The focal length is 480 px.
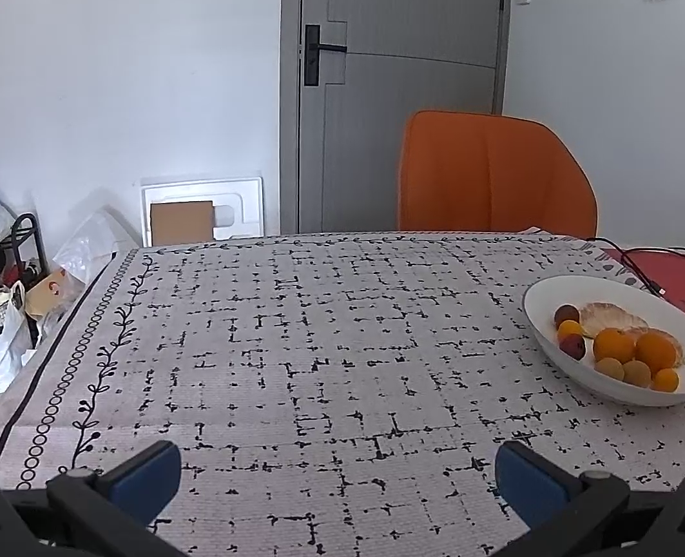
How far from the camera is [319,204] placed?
182.2 cm

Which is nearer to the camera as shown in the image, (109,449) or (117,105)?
(109,449)

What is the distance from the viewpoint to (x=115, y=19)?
1.405 meters

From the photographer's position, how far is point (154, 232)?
169.9 centimetres

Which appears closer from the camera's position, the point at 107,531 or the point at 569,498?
the point at 107,531

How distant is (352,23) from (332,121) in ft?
1.255

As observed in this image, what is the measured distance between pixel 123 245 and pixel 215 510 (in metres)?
1.518

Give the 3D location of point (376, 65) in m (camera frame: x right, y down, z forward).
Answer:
(0.122, -0.790, 1.650)

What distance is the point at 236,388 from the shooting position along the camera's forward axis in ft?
1.103

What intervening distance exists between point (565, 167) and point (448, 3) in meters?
1.050

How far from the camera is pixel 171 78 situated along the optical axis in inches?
60.86

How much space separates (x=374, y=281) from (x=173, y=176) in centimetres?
141.6

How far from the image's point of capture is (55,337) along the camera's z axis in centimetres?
39.1

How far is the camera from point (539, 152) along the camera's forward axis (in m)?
0.941

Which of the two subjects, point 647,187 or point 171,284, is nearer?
point 171,284

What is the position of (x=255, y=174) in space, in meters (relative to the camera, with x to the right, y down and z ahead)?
(-0.323, -0.393, 1.750)

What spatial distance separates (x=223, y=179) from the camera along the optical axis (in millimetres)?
1732

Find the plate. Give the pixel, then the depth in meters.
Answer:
(546,313), 0.416 meters
